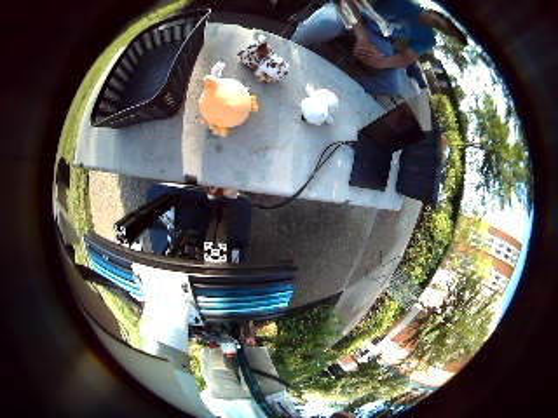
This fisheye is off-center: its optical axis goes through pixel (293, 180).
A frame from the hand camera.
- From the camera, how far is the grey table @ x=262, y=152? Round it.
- 15 in
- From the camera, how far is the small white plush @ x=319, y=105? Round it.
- 13 in
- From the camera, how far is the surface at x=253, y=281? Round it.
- 9 in
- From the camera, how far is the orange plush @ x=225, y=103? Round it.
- 9 in
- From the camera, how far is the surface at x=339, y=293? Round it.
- 70 in
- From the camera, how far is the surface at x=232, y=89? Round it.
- 9 in
